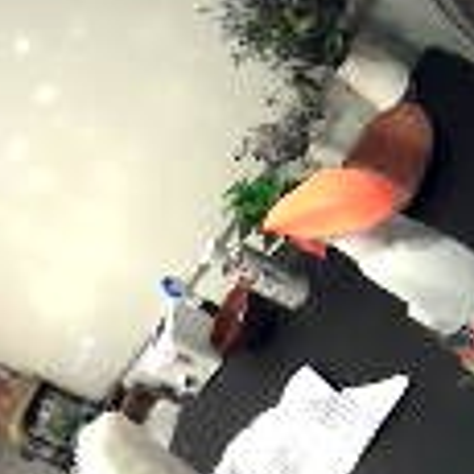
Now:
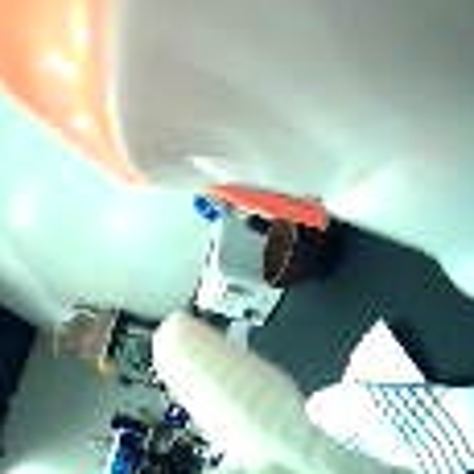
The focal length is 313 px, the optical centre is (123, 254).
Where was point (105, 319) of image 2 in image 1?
[24, 385]
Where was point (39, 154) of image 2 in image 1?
[24, 211]
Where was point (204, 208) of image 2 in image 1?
[170, 287]
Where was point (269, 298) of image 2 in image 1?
[209, 368]
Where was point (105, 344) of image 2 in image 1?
[19, 411]
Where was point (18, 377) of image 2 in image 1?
out of view
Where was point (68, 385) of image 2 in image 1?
out of view
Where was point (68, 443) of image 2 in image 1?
out of view
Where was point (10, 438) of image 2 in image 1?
out of view
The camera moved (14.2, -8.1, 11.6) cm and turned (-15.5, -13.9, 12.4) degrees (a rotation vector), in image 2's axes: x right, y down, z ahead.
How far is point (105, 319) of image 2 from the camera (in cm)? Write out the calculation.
In image 1: (24, 385)
Lens distortion: too large to triangulate
Depth: about 262.0 cm
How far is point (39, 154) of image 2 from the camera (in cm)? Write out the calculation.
In image 1: (24, 211)
Lens distortion: small
With the camera's turn undone = (24, 211) rotated by (15.5, 13.9, -12.4) degrees = (83, 139)
Parallax in x = 83 - 39 = 44 px
Pixels from centre = 83 - 123 = -40 px
Depth = (focal length * move right - pixels from centre * move ahead) / parallax = (313 * 14.2 - (-40) * 11.6) / 44 = (4444.6 - (-464)) / 44 = 4908.6 / 44 = 111.6 cm
